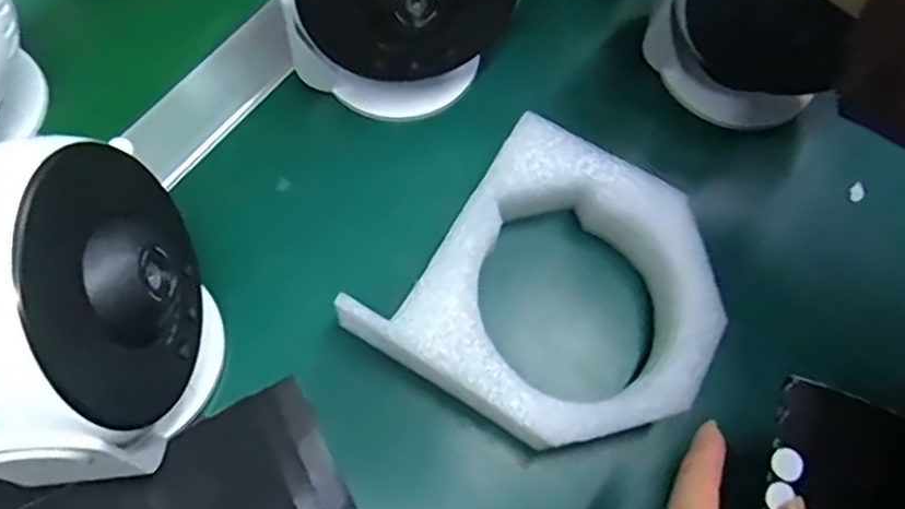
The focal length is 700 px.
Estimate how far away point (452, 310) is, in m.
0.287
